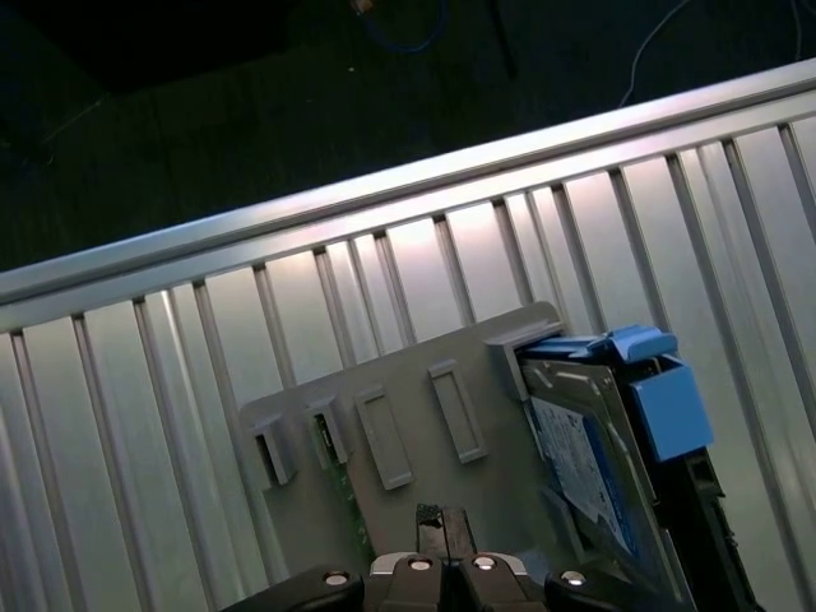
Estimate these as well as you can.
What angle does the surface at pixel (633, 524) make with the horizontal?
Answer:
Roughly 90°
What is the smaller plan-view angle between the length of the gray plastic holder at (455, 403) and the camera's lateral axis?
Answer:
Roughly 70°
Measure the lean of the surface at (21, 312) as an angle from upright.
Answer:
Roughly 90°
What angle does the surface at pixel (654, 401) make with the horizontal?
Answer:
Roughly 5°
